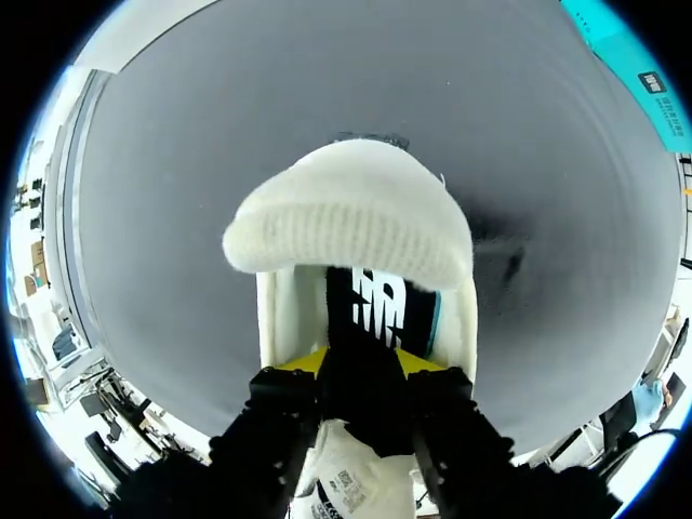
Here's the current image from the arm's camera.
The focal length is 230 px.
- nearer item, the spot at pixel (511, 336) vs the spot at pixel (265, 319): spot at pixel (265, 319)
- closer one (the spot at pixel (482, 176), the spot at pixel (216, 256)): spot at pixel (482, 176)
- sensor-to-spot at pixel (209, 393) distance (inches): 8.0
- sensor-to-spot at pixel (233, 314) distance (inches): 6.6
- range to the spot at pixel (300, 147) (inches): 5.2
